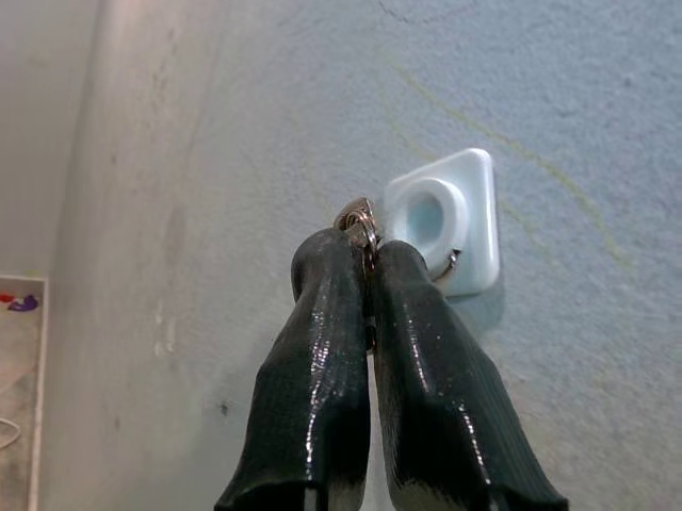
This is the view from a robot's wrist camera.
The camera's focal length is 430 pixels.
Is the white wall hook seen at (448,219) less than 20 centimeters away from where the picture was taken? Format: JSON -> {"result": true}
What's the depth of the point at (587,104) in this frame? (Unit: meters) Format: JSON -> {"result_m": 0.103}
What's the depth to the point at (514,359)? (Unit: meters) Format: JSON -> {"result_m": 0.106}
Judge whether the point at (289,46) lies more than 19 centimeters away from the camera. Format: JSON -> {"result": true}
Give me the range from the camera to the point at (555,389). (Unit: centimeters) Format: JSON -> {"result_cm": 9.7}
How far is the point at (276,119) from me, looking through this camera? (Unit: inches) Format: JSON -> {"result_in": 9.4}
